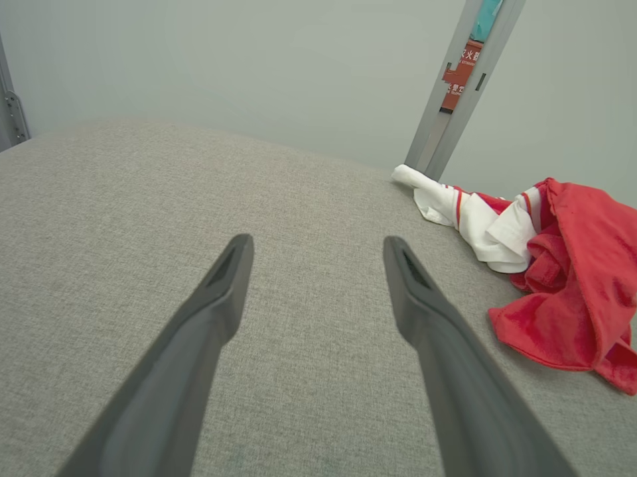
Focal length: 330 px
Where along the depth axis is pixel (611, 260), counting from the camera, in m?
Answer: 0.218 meters.
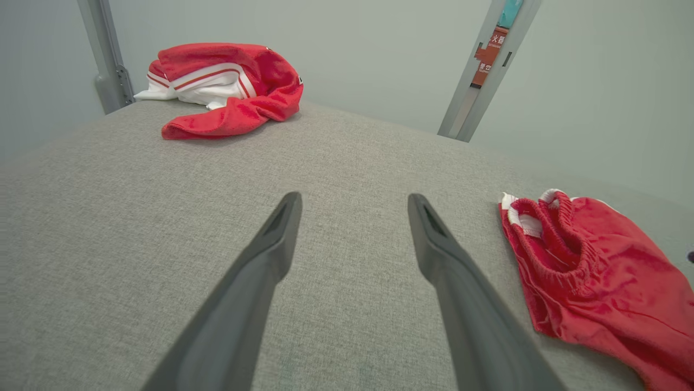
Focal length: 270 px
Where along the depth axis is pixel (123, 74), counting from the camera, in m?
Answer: 0.739 meters.
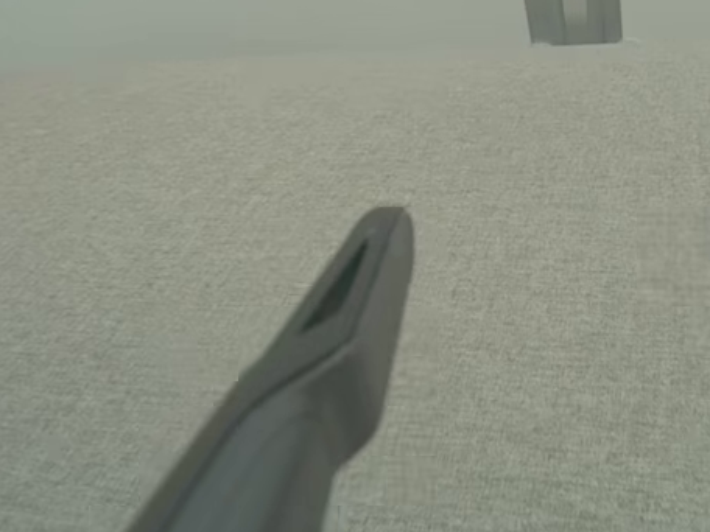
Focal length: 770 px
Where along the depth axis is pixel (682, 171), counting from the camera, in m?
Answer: 0.292 meters.
